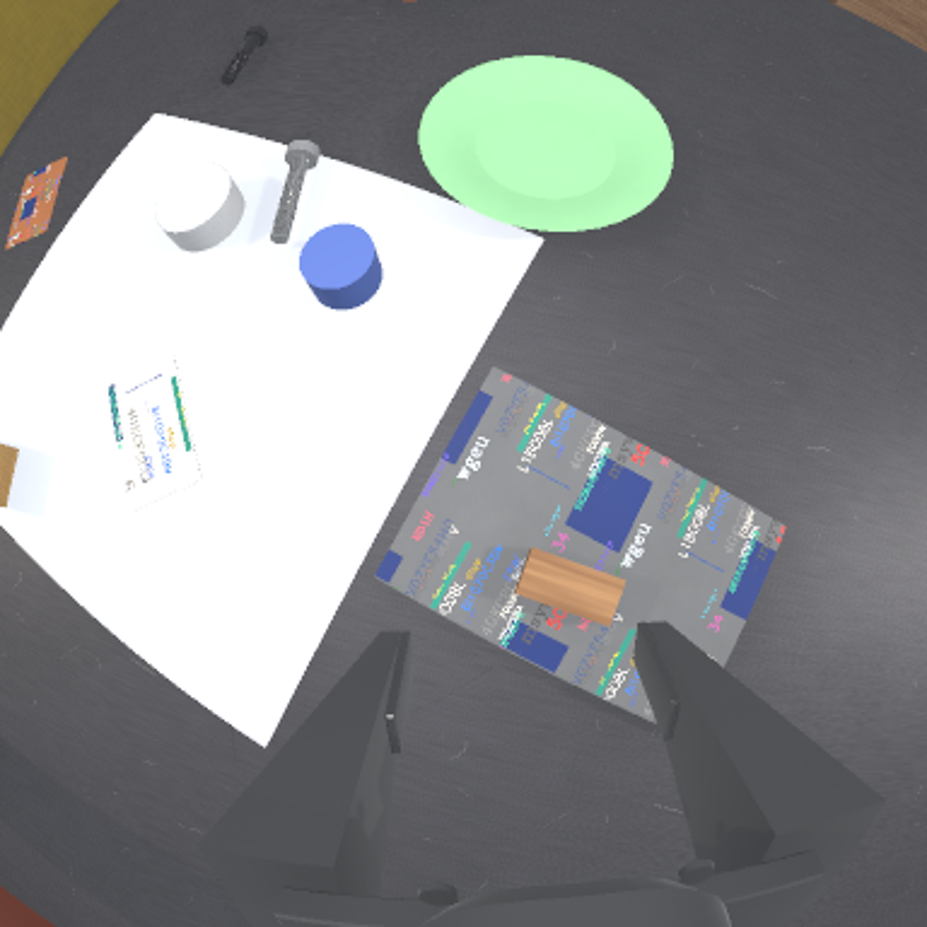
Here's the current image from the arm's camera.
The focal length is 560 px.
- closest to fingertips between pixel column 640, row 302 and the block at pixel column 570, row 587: block at pixel column 570, row 587
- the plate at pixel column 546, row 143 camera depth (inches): 12.8
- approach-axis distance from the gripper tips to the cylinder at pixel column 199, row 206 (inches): 8.2
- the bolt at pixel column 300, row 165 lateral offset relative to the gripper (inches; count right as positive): -5.0
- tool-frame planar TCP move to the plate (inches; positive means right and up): 1.3, 7.5
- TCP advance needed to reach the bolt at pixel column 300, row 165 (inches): 9.3
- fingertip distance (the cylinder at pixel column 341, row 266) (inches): 9.0
